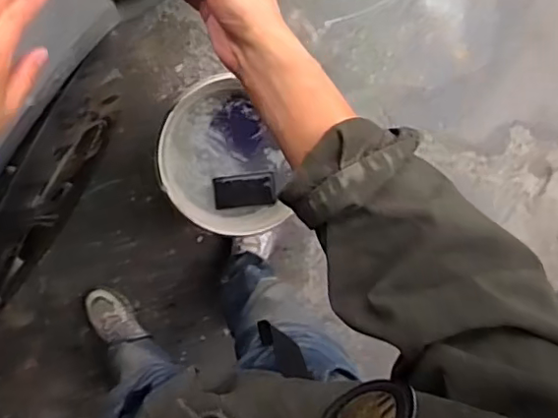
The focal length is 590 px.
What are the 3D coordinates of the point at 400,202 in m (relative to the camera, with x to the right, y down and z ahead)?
(0.084, -0.005, 0.420)

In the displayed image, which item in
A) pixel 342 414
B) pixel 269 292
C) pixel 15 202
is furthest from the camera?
pixel 269 292

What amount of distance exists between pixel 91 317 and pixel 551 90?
128.0 centimetres

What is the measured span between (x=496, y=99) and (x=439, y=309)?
4.195 ft

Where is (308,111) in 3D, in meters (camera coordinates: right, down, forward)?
(0.021, -0.069, 0.419)

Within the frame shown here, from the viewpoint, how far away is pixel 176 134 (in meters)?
1.227

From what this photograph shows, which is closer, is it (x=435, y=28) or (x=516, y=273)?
(x=516, y=273)

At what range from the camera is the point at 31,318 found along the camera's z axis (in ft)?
4.749

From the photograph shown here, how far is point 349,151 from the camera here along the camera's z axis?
0.418 metres

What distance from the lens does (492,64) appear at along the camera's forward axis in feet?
4.947

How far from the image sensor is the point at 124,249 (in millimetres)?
1457

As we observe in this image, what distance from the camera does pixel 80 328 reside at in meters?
1.461

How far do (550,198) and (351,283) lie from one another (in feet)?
4.120

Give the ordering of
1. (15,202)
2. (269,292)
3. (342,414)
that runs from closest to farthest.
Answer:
1. (342,414)
2. (15,202)
3. (269,292)

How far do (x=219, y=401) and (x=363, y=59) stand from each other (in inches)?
48.00

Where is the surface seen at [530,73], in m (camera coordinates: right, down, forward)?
(0.637, -0.345, 1.531)

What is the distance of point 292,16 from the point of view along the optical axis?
145.6 centimetres

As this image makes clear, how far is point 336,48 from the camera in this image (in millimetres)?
1479

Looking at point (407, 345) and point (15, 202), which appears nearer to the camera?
point (407, 345)

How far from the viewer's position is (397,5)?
1487 mm

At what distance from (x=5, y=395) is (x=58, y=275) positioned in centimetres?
31.9

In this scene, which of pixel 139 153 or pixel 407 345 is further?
pixel 139 153

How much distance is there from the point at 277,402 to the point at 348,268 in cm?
11.0
